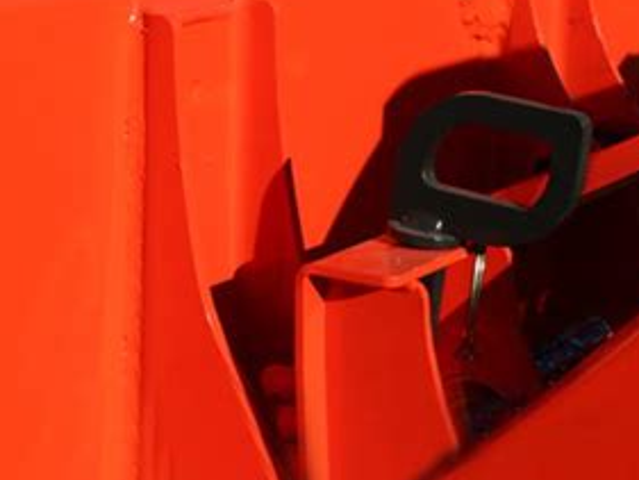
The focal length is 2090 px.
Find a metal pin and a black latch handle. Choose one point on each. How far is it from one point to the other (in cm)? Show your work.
Metal pin: at (474, 303), depth: about 120.9 cm
Black latch handle: at (469, 208), depth: about 112.3 cm
Offset in the image plane: about 6.6 cm
Depth offset = 120.9 - 112.3 = 8.6 cm
Total distance = sqrt(offset in the image plane^2 + depth offset^2) = sqrt(6.6^2 + 8.6^2) = 10.8 cm
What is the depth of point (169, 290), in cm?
115.7
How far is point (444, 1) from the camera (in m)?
1.388
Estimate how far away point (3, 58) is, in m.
1.083
